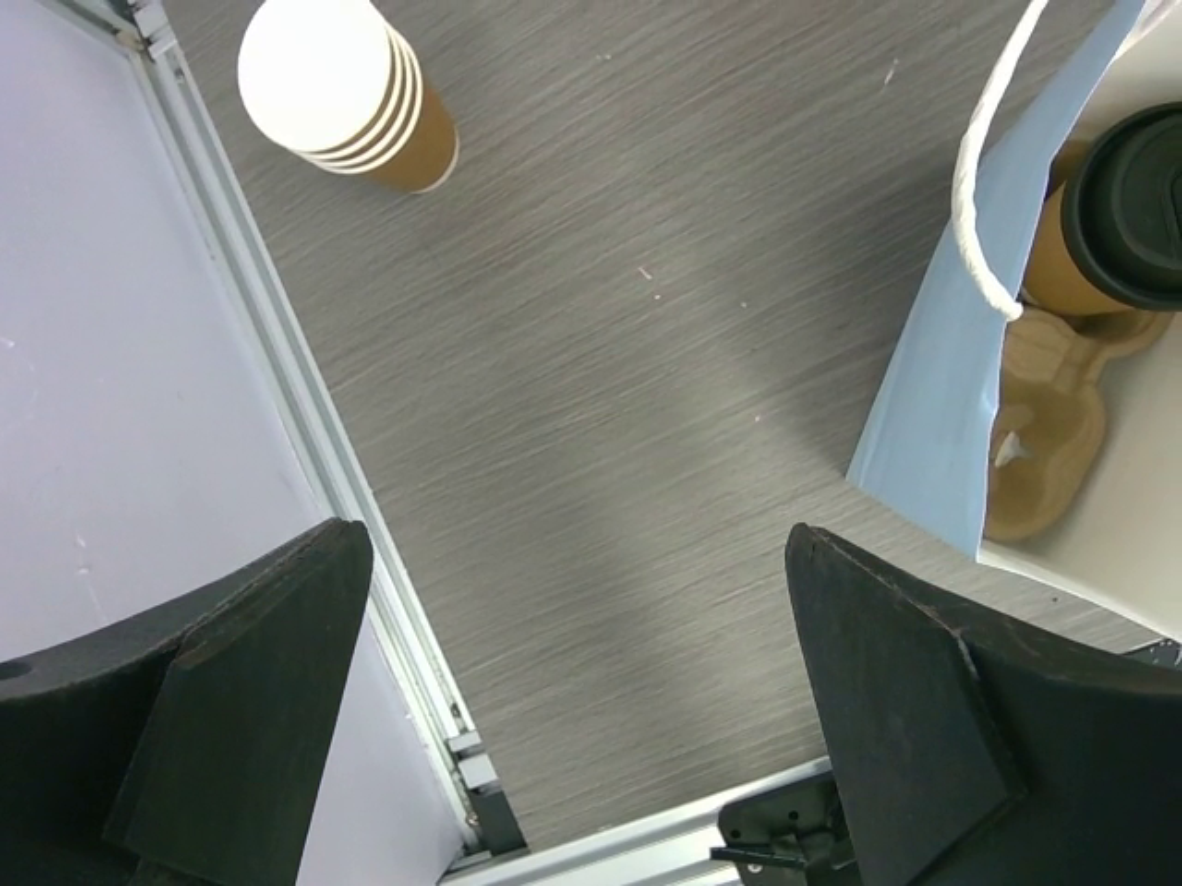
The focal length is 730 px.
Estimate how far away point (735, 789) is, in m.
0.479
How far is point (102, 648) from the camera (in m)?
0.081
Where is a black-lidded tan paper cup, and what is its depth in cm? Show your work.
Location: (1127, 222)
Opposite edges: (1103, 135), (1103, 312)
Apparent size = 312 - 135 = 177 px
Real size: about 7.9 cm
Depth = focal length * real size / apparent size = 730 * 7.9 / 177 = 32.6 cm
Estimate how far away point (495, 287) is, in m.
0.498
